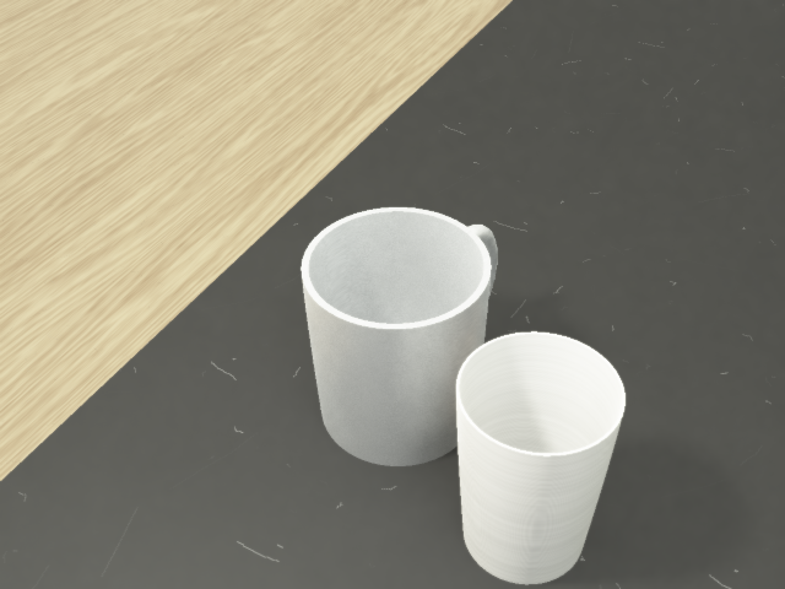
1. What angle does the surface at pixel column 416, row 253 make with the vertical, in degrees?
1
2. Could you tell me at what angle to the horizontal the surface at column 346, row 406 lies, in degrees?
88
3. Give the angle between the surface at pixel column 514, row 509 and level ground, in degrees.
87
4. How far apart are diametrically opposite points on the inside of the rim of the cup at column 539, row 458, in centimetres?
7.0
